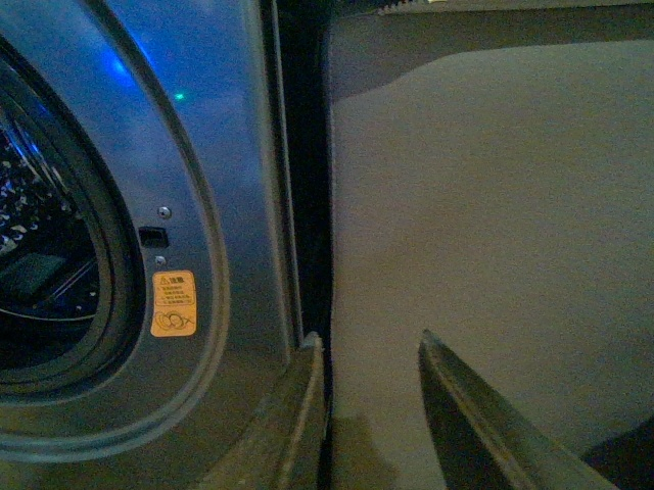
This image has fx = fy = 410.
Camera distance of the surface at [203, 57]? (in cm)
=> 20.8 cm.
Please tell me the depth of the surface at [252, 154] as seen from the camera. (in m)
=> Depth: 0.233 m.
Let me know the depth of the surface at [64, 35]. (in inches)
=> The depth is 8.2 in.
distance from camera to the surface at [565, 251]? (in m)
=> The camera is 0.255 m from the surface at [565, 251].
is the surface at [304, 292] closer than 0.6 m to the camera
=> Yes
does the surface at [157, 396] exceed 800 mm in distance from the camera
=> No
